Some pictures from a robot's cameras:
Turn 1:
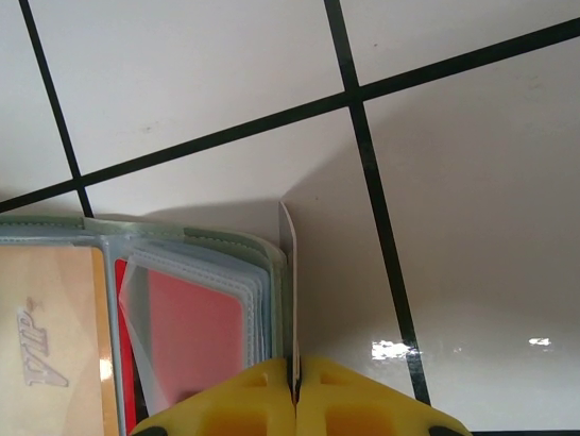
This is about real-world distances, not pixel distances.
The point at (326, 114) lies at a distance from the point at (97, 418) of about 13 centimetres.
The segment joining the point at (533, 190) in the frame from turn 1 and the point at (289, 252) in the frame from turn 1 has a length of 7 centimetres.
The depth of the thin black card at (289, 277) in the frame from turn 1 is 12 centimetres.
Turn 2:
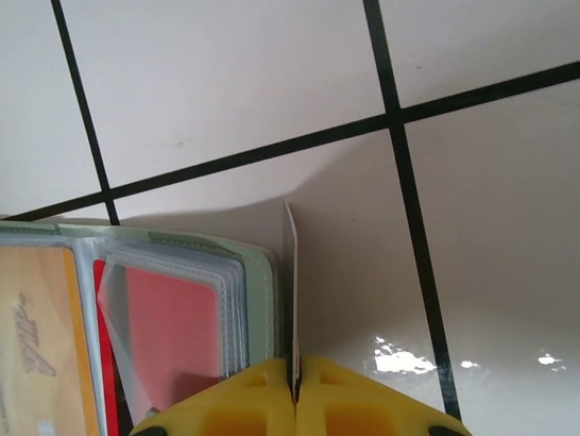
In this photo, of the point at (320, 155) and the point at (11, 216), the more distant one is the point at (11, 216).
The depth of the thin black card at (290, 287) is 12 centimetres.
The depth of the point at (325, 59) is 11 centimetres.
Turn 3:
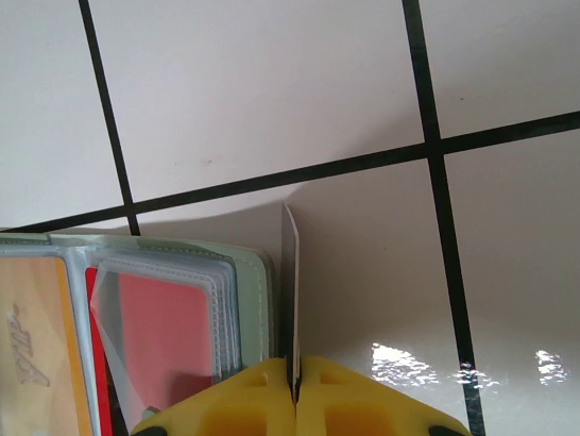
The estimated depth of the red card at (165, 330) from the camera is 12 centimetres.
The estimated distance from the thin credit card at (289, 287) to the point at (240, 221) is 3 centimetres.
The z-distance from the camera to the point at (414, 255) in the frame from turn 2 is 11 centimetres.
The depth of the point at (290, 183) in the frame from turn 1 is 12 centimetres.
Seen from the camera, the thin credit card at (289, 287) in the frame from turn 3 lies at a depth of 12 centimetres.
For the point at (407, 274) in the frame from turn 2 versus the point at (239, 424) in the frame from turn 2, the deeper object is the point at (407, 274) in the frame from turn 2.
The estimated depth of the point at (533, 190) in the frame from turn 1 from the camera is 10 centimetres.
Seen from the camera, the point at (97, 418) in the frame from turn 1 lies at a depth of 15 centimetres.
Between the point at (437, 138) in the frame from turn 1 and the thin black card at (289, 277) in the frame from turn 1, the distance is 6 centimetres.
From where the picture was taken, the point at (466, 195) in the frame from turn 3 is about 11 centimetres away.
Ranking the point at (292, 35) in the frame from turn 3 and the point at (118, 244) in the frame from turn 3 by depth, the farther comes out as the point at (118, 244) in the frame from turn 3.
